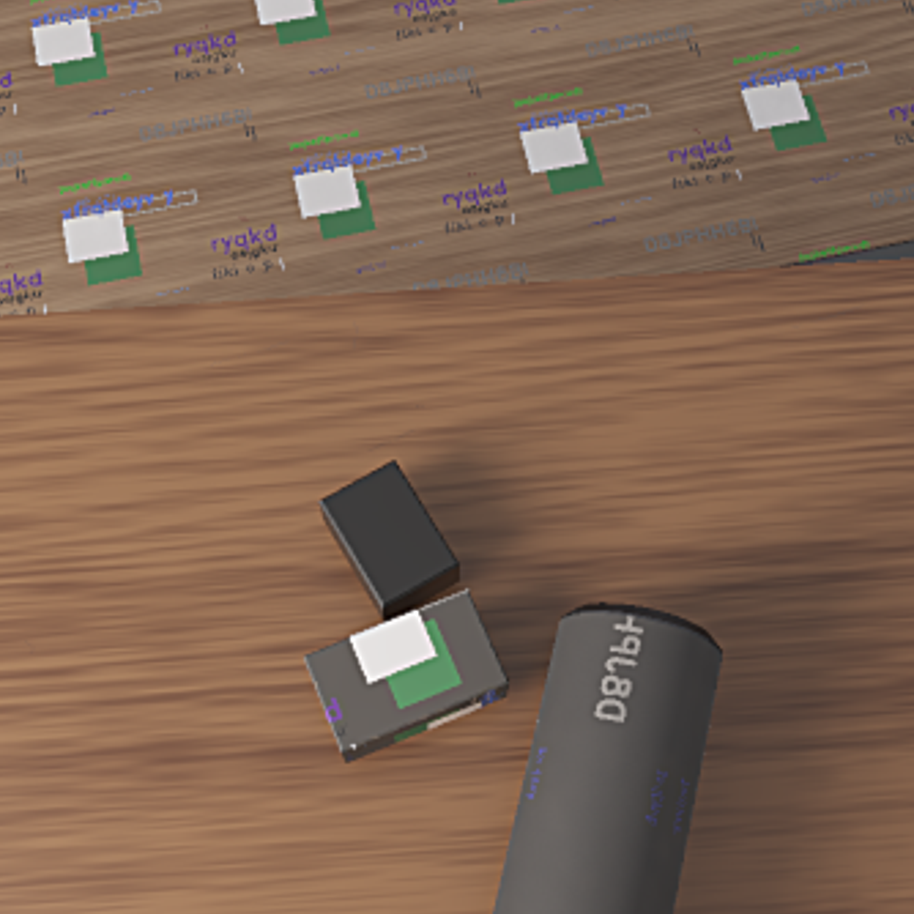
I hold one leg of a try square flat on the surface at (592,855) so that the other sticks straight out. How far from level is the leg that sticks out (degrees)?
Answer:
84
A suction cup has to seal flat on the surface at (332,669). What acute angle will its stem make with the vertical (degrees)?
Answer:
0
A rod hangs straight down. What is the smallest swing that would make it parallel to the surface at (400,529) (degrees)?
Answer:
90
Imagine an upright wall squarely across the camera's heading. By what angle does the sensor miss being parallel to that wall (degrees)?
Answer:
68
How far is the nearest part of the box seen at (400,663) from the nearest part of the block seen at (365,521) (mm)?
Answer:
5
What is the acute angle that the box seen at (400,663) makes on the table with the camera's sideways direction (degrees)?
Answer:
23
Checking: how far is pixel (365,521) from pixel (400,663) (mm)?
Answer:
51
